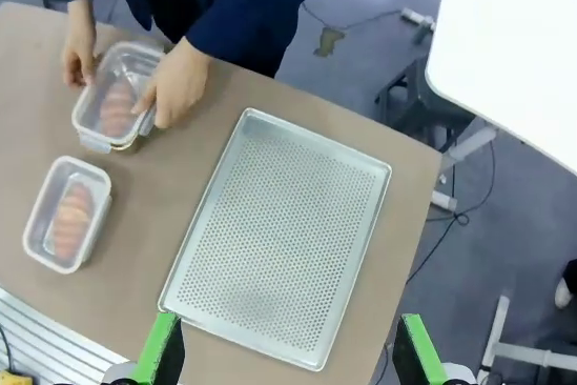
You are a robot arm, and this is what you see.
**Question:** Do you know how wide the perforated metal tray @ <285, 237> is?
**Answer:** 30.9cm

**Question:** Estimate depth: the perforated metal tray @ <285, 237>.
**Answer:** 67.4cm

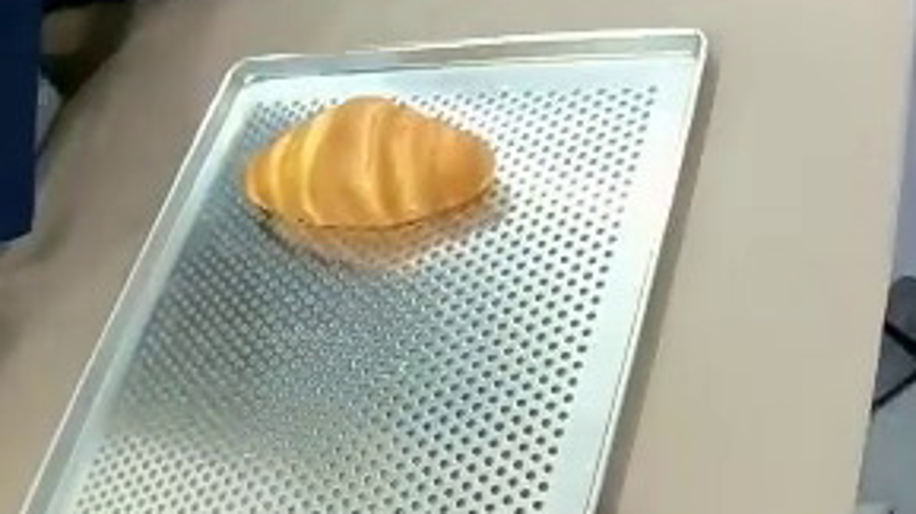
**Question:** Do you know how wide the croissant @ <359, 163> is?
**Answer:** 7.2cm

**Question:** Estimate depth: the croissant @ <359, 163>.
**Answer:** 55.9cm

